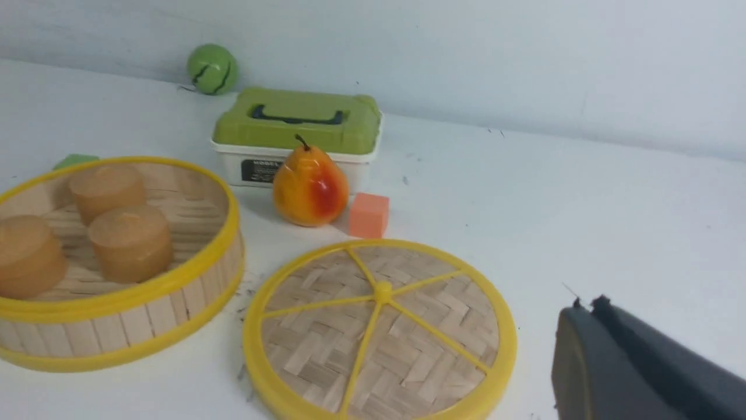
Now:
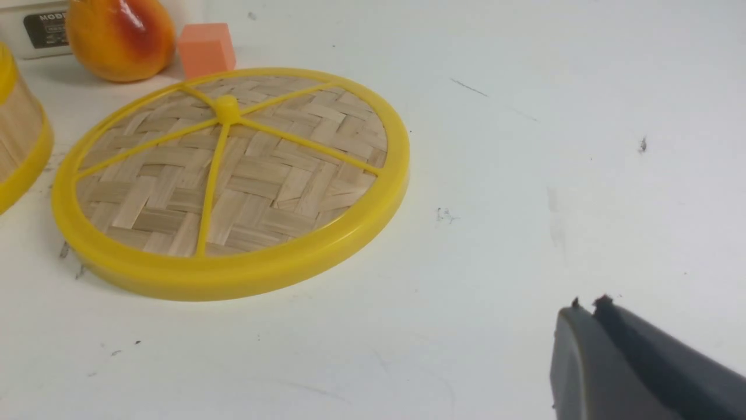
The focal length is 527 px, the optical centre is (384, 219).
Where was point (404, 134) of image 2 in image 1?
[514, 337]
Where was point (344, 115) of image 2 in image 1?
[467, 308]
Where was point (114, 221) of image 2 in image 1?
[286, 365]
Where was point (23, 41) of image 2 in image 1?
[236, 174]
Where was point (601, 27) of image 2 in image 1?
[712, 258]
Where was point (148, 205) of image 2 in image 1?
[312, 358]
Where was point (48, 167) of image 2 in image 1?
[238, 291]
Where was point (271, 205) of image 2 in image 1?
[401, 383]
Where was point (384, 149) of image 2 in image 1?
[495, 349]
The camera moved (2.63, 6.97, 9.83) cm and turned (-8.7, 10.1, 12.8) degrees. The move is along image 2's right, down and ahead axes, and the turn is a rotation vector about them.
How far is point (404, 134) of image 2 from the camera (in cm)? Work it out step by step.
Match in image 1: (514, 337)
Lens distortion: small
Without the rotation = (514, 337) rotated by (8.7, -10.1, -12.8) degrees = (431, 233)
Disparity in y = 233 − 134 = 99 px
Pixels from centre = 233 − 219 = 14 px
Depth = (focal length × move down − pixels from centre × move ahead) / disparity = (527 × 6.97 − 14 × 9.83) / 99 = (3673.19 − 137.62) / 99 = 3535.57 / 99 = 35.7 cm
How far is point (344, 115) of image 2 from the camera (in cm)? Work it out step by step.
Match in image 1: (467, 308)
Lens distortion: small
Without the rotation = (467, 308) rotated by (8.7, -10.1, -12.8) degrees = (382, 217)
Disparity in y = 217 − 115 = 102 px
Pixels from centre = 217 − 219 = -2 px
Depth = (focal length × move down − pixels from centre × move ahead) / disparity = (527 × 6.97 − (-2) × 9.83) / 102 = (3673.19 − (-19.66)) / 102 = 3692.85 / 102 = 36.2 cm
